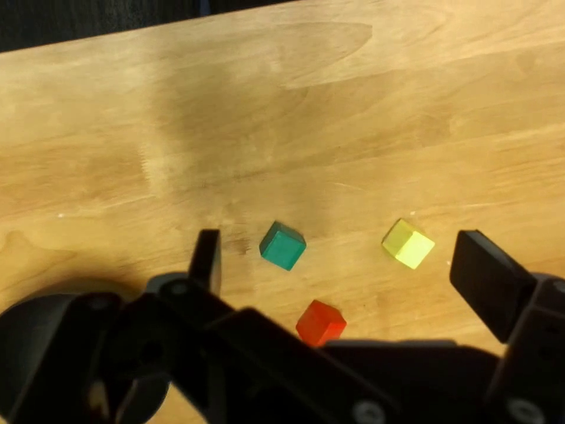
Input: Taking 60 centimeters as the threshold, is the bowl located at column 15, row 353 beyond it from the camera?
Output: Nope.
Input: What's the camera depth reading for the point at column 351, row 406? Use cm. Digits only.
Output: 7.0
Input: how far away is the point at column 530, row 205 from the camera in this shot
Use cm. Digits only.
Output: 46.7
